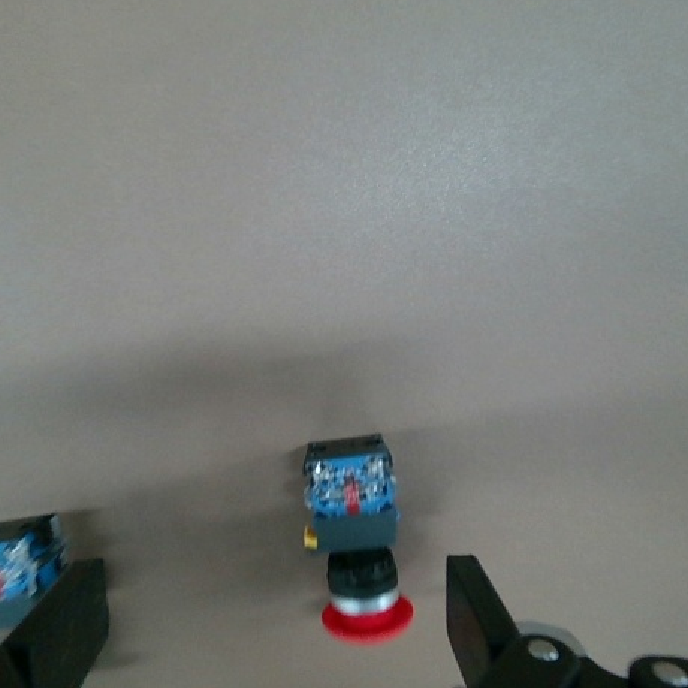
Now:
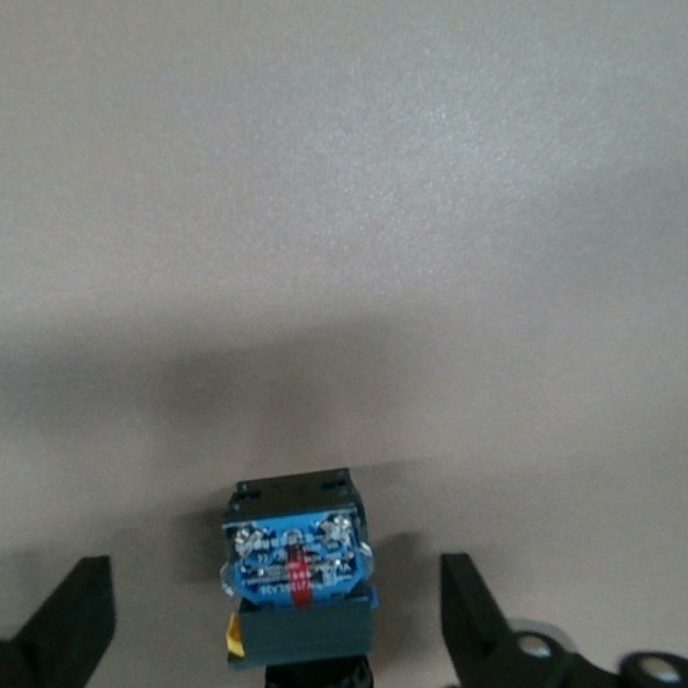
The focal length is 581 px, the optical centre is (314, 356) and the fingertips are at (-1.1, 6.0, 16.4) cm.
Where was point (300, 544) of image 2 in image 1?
[352, 475]
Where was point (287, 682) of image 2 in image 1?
[343, 563]
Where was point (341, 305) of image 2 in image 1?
[375, 326]
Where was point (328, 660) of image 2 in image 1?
[368, 549]
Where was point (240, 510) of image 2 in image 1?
[314, 456]
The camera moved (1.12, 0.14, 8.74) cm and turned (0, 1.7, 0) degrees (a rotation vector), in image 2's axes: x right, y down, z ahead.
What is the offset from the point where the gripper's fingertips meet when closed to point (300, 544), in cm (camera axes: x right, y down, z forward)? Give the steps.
Match in image 1: (352, 475)
Lens distortion: small
Corrected for the turn = (352, 475) rotated by (0, -1.7, 0) degrees = (335, 475)
Parallax in y = 475 - 544 = -69 px
Pixels from centre = 475 - 356 = 119 px
Depth = (focal length * move down - pixels from centre * move ahead) / parallax = (581 * 0.14 - 119 * 8.74) / (-69) = (81.34 - 1040.06) / (-69) = -958.72 / (-69) = 13.9 cm
Right of the camera = (x - centre x) * depth / focal length = (300 - 314) * 13.9 / 581 = -0.3 cm
Down from the camera = (y - centre y) * depth / focal length = (544 - 356) * 13.9 / 581 = 4.5 cm
Offset = (right, down, depth) - fingertips = (-0.3, 4.5, 13.9) - (-1.1, 6.0, 16.4) = (0.8, -1.5, -2.5) cm
Between the fingers? maybe
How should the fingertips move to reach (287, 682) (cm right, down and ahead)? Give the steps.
Match in image 1: (343, 563)
Lens distortion: small
Corrected for the turn = (343, 563) rotated by (0, -1.7, 0) degrees = (326, 563)
Parallax in y = 563 - 682 = -119 px
Pixels from centre = 563 - 356 = 207 px
Depth = (focal length * move down - pixels from centre * move ahead) / parallax = (581 * 0.14 - 207 * 8.74) / (-119) = (81.34 - 1809.18) / (-119) = -1727.84 / (-119) = 14.5 cm
Right of the camera = (x - centre x) * depth / focal length = (287 - 314) * 14.5 / 581 = -0.7 cm
Down from the camera = (y - centre y) * depth / focal length = (682 - 356) * 14.5 / 581 = 8.1 cm
Offset = (right, down, depth) - fingertips = (-0.7, 8.1, 14.5) - (-1.1, 6.0, 16.4) = (0.4, 2.1, -1.9) cm
Between the fingers? no
